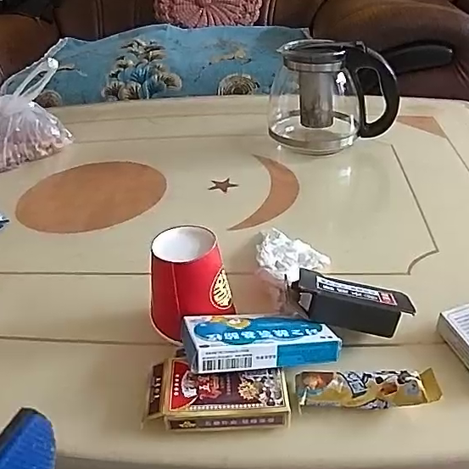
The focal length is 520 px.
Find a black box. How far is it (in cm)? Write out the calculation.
Position in the image: (353, 304)
Edge pixels: (289, 290), (401, 318)
Apparent span = sqrt((401 - 289)^2 + (318 - 290)^2) = 115 px
True span ≈ 9.5 cm
Distance = focal length * true span / apparent span = 520 * 9.5 / 115 = 43.0 cm
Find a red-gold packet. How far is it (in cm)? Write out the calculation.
Position in the image: (221, 397)
Edge pixels: (148, 393), (287, 393)
Apparent span = 287 - 148 = 139 px
True span ≈ 10.1 cm
Distance = focal length * true span / apparent span = 520 * 10.1 / 139 = 37.8 cm
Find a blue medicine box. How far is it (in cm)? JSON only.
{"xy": [259, 346], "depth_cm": 37.0}
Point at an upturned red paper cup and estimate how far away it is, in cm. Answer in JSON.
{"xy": [187, 282], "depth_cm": 39.6}
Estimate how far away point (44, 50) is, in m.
1.583
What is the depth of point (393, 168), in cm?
70.1
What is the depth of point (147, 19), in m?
1.642
